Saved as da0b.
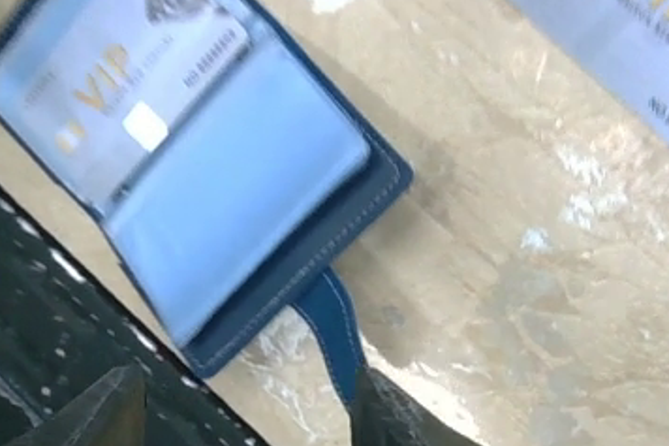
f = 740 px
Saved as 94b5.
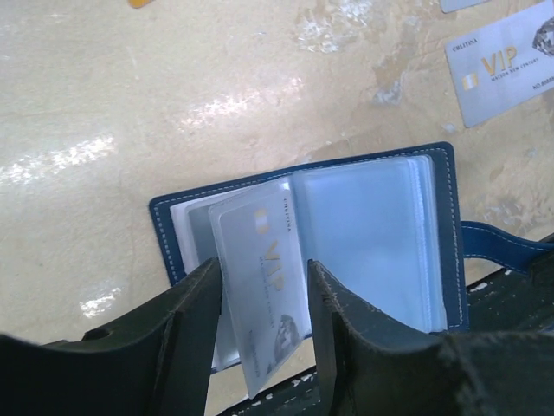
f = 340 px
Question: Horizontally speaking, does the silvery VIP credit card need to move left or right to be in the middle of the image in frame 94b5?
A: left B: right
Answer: A

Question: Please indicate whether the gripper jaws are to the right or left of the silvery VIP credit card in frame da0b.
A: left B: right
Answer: B

